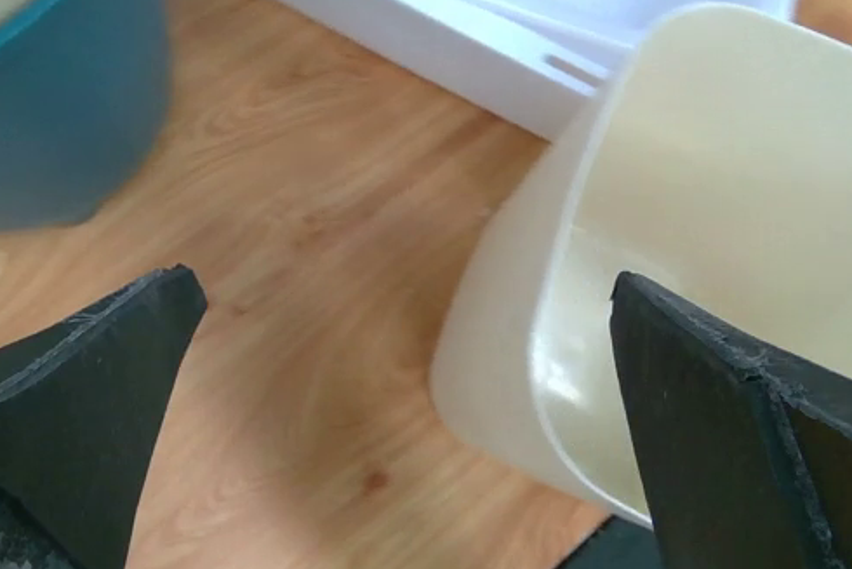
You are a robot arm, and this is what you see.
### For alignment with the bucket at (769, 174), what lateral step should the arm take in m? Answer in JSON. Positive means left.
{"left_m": -0.19}

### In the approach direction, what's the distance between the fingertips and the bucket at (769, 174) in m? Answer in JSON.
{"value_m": 0.17}

